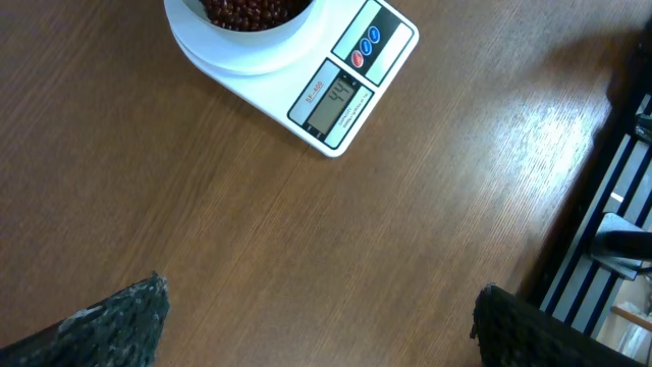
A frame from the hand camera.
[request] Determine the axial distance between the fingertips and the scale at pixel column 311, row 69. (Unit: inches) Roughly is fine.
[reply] approximately 10 in
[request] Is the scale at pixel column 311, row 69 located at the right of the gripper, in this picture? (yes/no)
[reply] no
